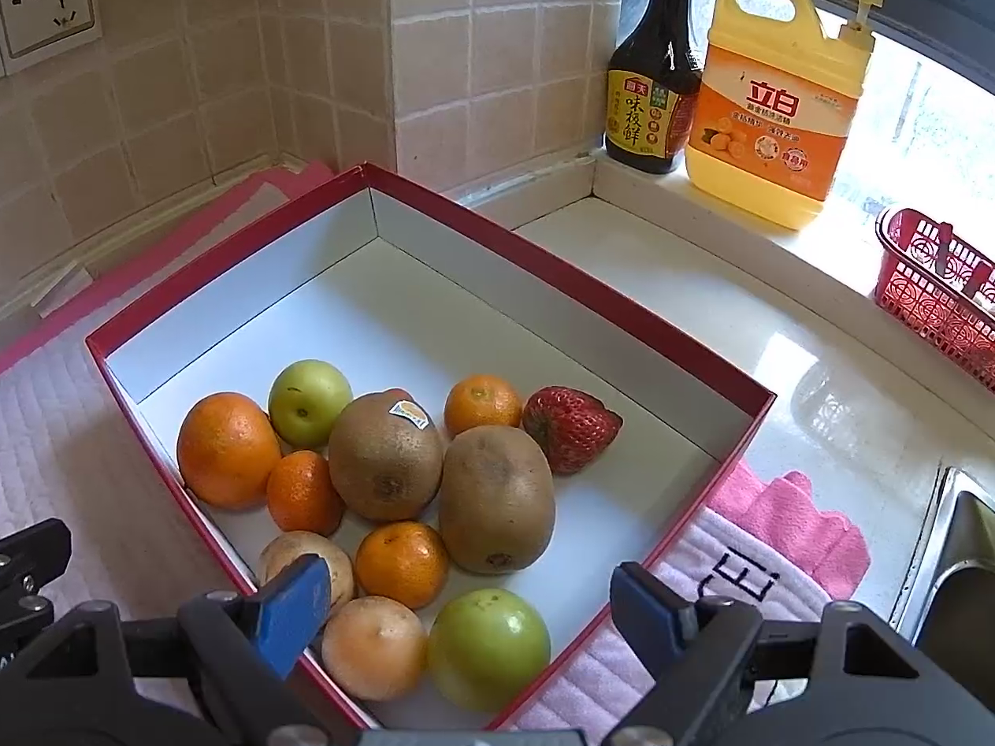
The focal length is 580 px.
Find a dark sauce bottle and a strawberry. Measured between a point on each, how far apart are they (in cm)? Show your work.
Dark sauce bottle: at (651, 51), depth ≈ 44.5 cm
Strawberry: at (569, 427), depth ≈ 26.8 cm
Gap across the image ≈ 36.4 cm
Depth gap = 44.5 - 26.8 = 17.7 cm
Distance = √(gap across the image² + depth gap²) = √(36.4² + 17.7²) = 40.5 cm
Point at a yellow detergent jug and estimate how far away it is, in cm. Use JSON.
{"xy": [777, 106], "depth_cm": 39.7}
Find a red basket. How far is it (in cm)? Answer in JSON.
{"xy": [967, 303], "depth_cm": 33.3}
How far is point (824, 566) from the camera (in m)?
0.25
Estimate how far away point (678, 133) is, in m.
0.49
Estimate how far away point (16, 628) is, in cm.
9.4
